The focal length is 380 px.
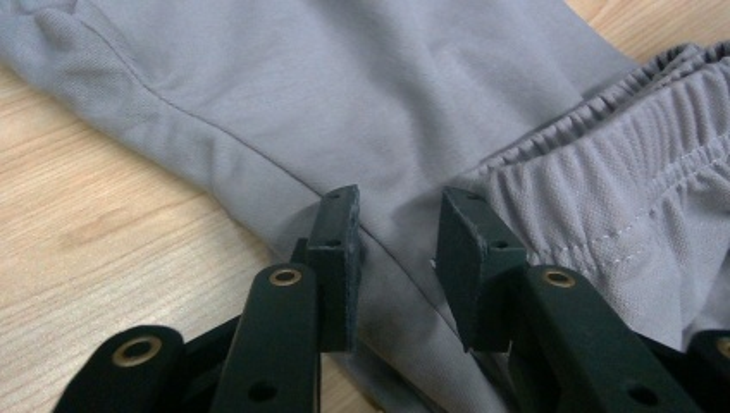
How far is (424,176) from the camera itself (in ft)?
0.446

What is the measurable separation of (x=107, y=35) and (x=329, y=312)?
106mm

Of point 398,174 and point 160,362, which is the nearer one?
point 160,362

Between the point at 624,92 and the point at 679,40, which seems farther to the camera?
the point at 679,40

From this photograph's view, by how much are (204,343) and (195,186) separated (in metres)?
0.081

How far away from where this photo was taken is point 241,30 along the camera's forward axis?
15.2cm

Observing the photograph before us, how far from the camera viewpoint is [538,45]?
179 millimetres

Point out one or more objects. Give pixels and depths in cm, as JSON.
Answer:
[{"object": "gathered waistband", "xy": [620, 172], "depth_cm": 12.3}]

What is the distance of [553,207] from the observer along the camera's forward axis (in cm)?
11.3

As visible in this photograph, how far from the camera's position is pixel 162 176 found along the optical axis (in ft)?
0.448

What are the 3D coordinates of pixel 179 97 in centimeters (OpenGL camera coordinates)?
(-6.2, 3.7, -12.4)

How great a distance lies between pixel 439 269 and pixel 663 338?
6.7 centimetres

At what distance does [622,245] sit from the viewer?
11.1 centimetres

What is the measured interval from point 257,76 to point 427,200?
80 mm

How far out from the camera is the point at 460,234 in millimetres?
89

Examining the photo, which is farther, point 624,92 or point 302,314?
point 624,92

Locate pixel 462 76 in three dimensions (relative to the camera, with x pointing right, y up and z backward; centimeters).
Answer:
(4.3, 5.8, -16.6)

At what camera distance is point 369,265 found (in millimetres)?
110
